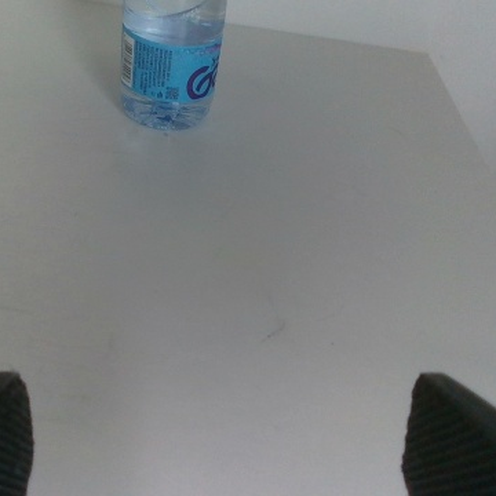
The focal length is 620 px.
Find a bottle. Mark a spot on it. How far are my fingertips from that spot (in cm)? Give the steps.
Where the fingertips would meet: pixel (219, 419), depth ≈ 11.9 cm
Bottle: pixel (172, 28), depth ≈ 37.6 cm
Ahead = object depth − fingertip depth = 37.6 − 11.9 = 25.7 cm
Right of the fingertips ≈ -1.2 cm
Down from the fingertips ≈ -16.7 cm
Straight-line distance = √(ahead² + right² + down²) = √(25.7² + (-1.2)² + (-16.7)²) = 30.7 cm
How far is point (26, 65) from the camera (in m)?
0.490
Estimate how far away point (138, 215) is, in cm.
35.7
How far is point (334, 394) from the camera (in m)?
0.274
